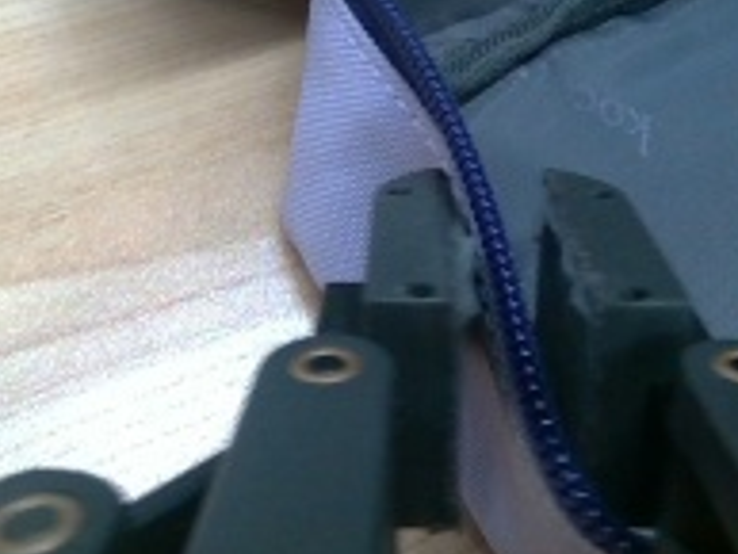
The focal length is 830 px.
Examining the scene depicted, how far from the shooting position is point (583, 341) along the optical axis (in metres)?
0.078

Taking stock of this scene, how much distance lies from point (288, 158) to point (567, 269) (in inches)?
2.19

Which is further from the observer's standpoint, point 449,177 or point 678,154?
point 678,154

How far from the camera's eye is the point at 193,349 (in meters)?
0.120

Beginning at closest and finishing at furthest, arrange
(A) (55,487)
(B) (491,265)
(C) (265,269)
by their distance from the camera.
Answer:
(A) (55,487) < (B) (491,265) < (C) (265,269)

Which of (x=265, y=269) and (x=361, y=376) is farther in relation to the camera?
(x=265, y=269)

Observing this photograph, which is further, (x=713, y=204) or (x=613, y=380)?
(x=713, y=204)

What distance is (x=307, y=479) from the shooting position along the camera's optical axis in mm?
62

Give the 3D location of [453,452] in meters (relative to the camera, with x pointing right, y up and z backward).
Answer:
(0.008, -0.017, -0.081)

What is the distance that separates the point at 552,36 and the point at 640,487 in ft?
0.287

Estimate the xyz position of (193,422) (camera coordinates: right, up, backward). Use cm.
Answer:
(-2.4, -2.0, -11.6)

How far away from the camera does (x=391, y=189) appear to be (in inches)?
3.82

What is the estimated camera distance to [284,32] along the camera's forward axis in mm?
146

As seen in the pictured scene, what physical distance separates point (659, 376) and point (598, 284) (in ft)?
0.034

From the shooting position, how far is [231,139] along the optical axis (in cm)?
13.6

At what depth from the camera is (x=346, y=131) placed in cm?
10.4

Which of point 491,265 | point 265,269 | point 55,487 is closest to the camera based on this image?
point 55,487

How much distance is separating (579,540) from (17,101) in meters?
0.106

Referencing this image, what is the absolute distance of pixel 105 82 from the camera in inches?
5.39

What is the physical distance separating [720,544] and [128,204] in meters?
0.095

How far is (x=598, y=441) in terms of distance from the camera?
79mm

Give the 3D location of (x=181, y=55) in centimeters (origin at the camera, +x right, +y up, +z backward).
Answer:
(-3.1, 3.7, -14.1)

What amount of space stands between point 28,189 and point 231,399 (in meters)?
0.044
